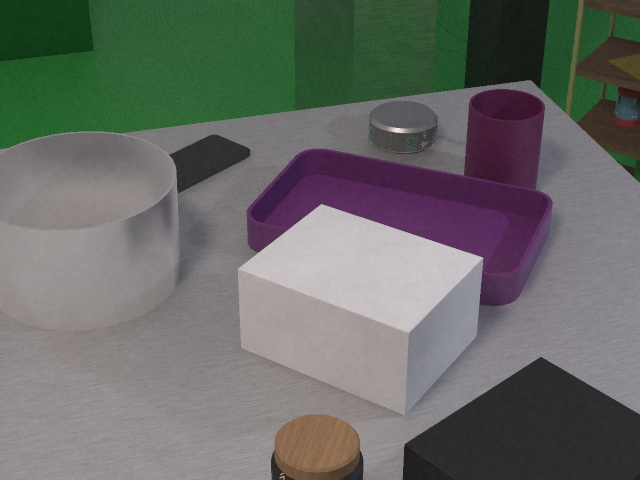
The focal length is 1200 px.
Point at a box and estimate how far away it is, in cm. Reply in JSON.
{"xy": [360, 306], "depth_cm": 104.0}
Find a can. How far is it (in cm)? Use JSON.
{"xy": [403, 127], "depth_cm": 145.3}
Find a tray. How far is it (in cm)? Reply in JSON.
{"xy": [414, 209], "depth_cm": 135.1}
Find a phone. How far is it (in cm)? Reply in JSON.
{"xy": [206, 159], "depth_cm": 144.0}
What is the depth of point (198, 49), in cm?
386.0
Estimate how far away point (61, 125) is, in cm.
340.3
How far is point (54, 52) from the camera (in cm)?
381.2
